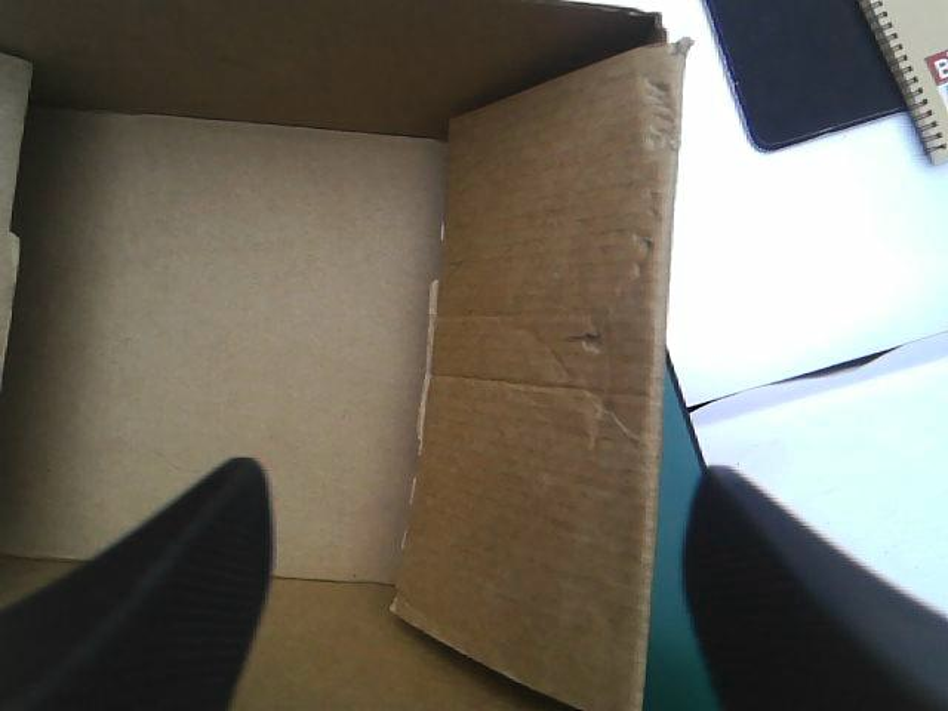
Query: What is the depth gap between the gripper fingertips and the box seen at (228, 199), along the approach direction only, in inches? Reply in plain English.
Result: Roughly 8 in ahead of the tips.
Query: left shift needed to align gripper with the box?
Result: yes
